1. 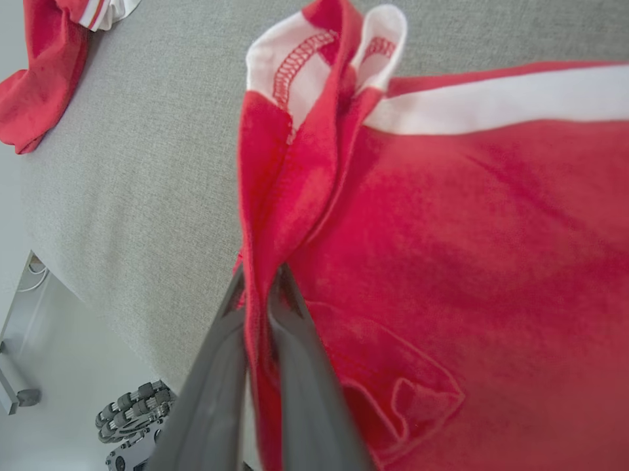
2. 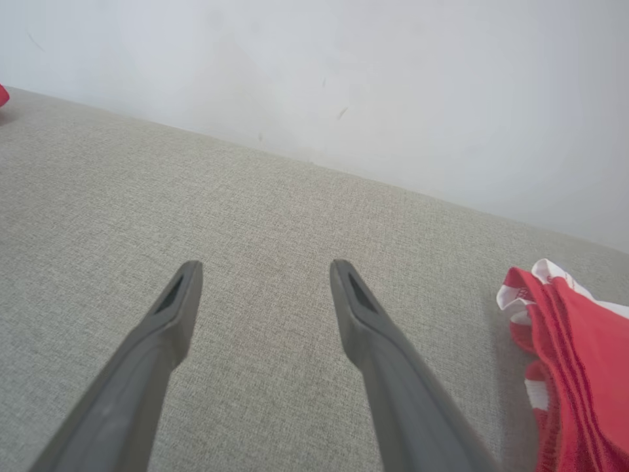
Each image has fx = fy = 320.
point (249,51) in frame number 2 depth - 41.1 cm
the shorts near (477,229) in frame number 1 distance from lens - 12.5 cm
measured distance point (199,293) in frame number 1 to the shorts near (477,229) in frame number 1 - 15.4 cm
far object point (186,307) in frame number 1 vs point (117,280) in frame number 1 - Point (117,280) in frame number 1
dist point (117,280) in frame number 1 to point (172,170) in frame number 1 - 10.6 cm
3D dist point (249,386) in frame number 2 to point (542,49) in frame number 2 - 41.7 cm
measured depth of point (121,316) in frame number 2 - 16.4 cm
